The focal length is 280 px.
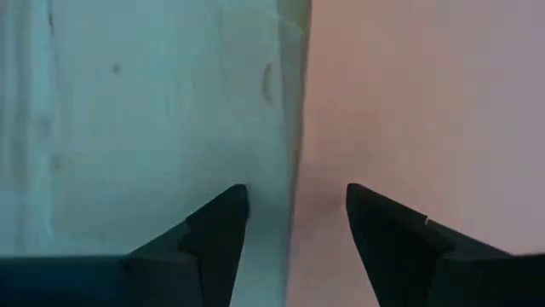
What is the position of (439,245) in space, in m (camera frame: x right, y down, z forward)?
(0.038, 0.021, 0.062)

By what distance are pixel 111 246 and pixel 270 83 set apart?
0.089 m

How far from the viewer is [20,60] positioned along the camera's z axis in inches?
4.03

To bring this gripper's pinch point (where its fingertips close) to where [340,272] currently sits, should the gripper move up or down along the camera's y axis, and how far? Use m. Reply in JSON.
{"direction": "down", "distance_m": 0.032}

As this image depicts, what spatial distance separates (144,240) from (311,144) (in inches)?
3.00

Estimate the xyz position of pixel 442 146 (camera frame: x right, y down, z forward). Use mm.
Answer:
(81, -4, 130)

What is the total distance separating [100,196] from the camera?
103mm

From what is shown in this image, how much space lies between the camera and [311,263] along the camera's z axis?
0.115 meters

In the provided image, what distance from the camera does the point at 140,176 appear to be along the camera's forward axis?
0.106m

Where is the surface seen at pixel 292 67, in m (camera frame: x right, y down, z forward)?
(0.009, -0.037, 0.120)

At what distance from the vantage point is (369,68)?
0.127m

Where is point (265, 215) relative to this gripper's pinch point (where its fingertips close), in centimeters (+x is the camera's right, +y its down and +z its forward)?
(-1.3, 0.6, 0.4)

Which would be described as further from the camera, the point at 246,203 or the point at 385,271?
the point at 246,203

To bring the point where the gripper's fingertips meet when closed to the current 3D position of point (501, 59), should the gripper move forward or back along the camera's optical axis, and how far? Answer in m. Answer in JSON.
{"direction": "forward", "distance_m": 0.032}

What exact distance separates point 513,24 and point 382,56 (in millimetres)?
79

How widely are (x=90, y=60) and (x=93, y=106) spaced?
0.018m

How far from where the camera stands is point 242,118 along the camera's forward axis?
4.51 inches

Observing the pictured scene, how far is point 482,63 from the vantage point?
13.8cm

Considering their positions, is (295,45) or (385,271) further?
(295,45)

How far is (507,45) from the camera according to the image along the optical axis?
0.466 feet

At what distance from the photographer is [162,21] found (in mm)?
112

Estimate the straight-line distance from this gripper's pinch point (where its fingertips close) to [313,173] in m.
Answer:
0.015

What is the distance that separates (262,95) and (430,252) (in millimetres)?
83

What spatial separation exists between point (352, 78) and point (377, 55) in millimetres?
18

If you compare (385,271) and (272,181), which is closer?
(385,271)
